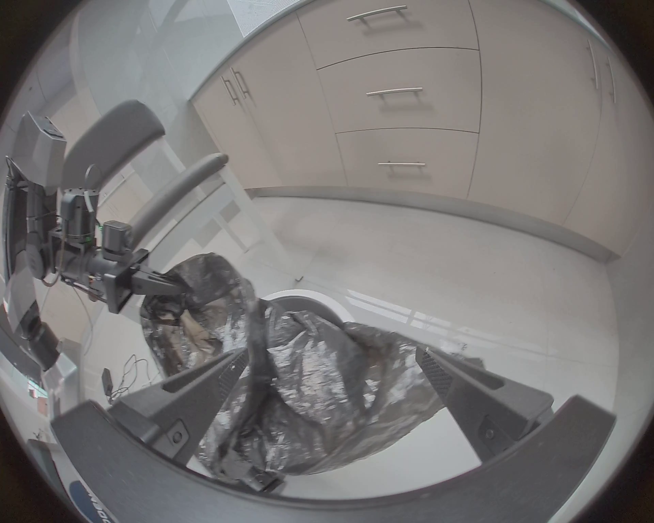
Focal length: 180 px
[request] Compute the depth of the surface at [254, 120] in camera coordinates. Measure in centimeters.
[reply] Approx. 60.6cm
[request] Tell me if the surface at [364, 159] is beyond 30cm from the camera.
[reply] Yes
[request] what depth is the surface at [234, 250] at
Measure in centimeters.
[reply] Approx. 85.1cm
